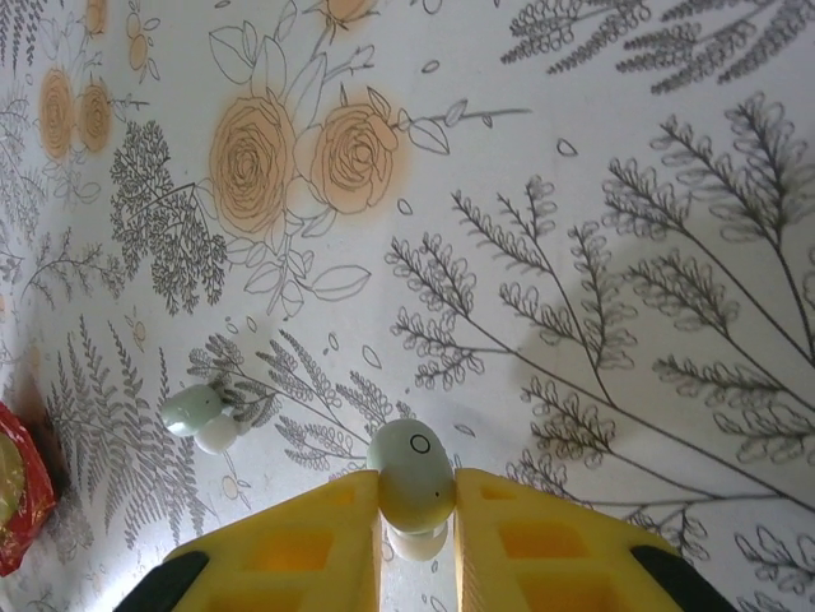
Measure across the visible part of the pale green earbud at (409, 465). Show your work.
Real span ≈ 2.1 cm
Endpoints: (395, 421), (430, 530)
Span in the image = √((430 - 395)² + (530 - 421)²) = 114 px
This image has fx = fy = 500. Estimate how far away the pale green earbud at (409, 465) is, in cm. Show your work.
Depth = focal length · real span / span in the image = 500 · 2.1 / 114 = 9.2 cm
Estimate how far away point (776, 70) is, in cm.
7.1
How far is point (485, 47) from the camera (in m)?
0.098
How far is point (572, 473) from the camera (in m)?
0.094
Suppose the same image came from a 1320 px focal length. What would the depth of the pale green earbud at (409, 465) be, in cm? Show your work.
Depth = focal length · real span / span in the image = 1320 · 2.1 / 114 = 24.3 cm
